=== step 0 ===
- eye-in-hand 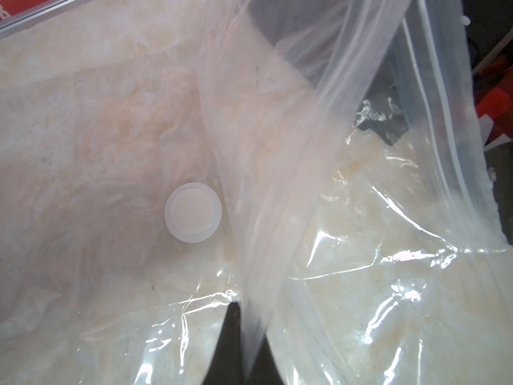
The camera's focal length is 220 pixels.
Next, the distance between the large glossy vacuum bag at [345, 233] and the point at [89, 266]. 10.0 inches.
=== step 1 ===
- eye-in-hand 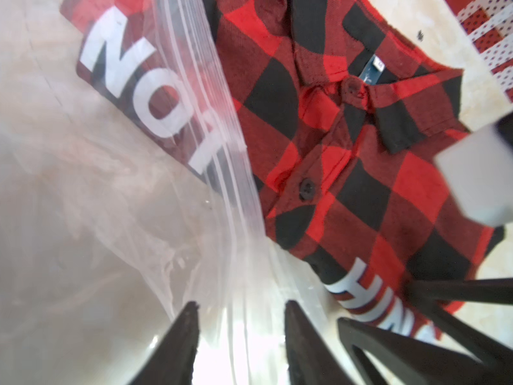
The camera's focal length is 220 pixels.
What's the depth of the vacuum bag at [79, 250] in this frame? 4.8 inches.
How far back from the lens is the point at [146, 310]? 5.1 inches.
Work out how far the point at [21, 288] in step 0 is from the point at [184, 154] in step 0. 7.9 inches.
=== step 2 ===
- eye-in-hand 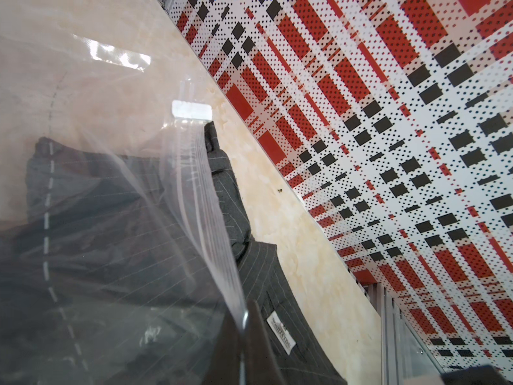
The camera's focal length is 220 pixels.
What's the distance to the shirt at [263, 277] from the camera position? 9.9 inches.
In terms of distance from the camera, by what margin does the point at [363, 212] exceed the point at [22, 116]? 11.4 inches.
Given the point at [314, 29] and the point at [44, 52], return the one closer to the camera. The point at [44, 52].
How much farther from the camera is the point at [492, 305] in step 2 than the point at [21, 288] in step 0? 8.8 inches.
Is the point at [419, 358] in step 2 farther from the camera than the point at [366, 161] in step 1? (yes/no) Yes.
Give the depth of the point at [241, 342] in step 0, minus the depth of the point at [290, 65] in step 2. -12.5 inches.
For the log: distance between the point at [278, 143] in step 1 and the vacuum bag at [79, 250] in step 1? 5.6 inches.
